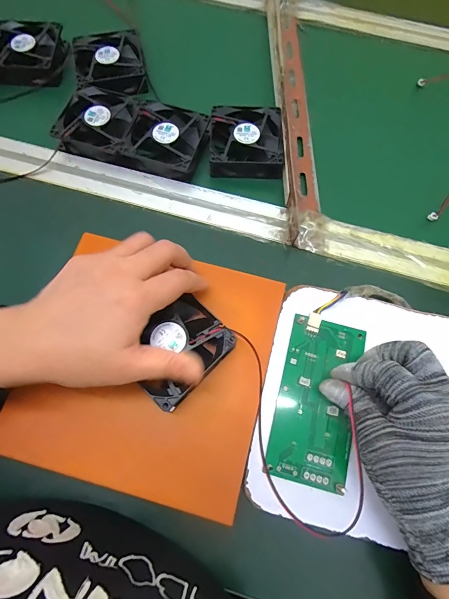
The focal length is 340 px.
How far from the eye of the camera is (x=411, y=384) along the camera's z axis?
0.223m

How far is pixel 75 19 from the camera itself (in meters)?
0.893

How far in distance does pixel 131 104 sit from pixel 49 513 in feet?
1.315

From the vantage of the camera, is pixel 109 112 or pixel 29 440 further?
pixel 109 112

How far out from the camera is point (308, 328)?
0.298 meters

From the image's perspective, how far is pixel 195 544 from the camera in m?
0.262

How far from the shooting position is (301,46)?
44.5cm

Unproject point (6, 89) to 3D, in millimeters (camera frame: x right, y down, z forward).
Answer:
(-267, -257, 410)

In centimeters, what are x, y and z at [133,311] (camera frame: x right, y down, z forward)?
(-6.1, 0.8, 22.4)

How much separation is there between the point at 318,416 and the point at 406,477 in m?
0.078

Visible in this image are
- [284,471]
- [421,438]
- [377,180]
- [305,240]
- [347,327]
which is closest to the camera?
[421,438]

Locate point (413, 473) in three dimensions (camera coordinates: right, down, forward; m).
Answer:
(0.118, 0.109, 0.210)

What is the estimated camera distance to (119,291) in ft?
0.727

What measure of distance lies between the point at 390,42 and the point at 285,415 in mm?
506

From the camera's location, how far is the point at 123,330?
0.221 m

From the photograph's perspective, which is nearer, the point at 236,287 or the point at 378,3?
the point at 236,287

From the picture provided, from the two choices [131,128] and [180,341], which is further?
[131,128]

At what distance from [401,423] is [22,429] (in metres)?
0.283

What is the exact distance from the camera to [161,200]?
1.195 ft

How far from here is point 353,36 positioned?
0.455 metres

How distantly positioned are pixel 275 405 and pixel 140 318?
0.452 ft

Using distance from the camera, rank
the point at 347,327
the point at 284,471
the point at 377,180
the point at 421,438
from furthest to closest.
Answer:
1. the point at 377,180
2. the point at 347,327
3. the point at 284,471
4. the point at 421,438

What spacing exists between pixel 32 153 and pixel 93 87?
10.3 centimetres
